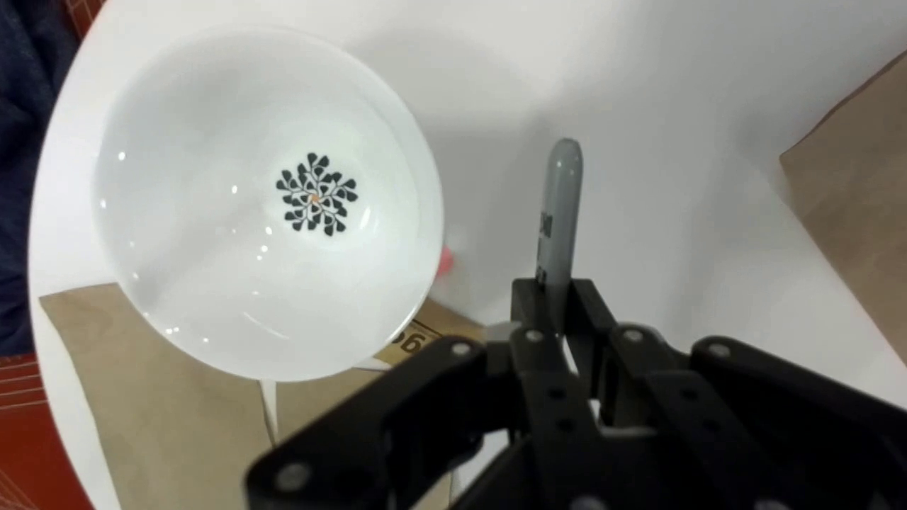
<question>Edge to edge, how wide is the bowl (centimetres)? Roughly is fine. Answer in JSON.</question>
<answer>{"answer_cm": 15}</answer>
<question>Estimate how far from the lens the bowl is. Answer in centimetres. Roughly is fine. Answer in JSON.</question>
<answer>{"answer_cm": 26}</answer>
